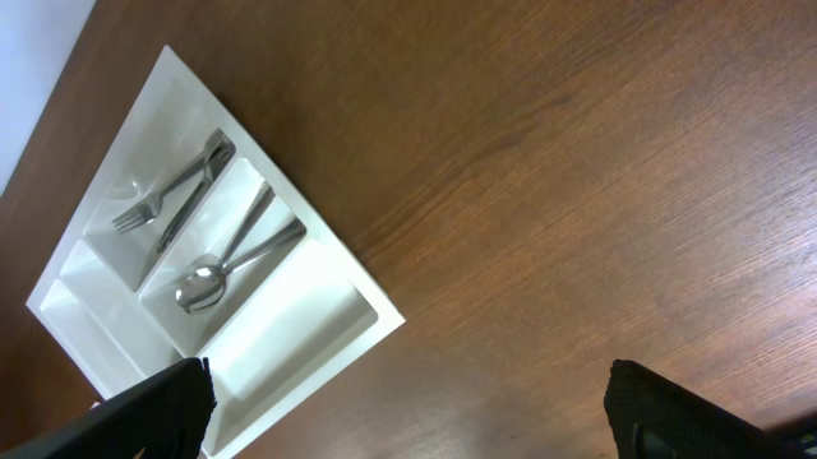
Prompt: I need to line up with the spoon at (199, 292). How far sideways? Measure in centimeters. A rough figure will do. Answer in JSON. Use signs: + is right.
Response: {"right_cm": -24}

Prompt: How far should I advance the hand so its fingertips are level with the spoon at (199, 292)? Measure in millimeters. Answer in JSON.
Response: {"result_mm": 325}

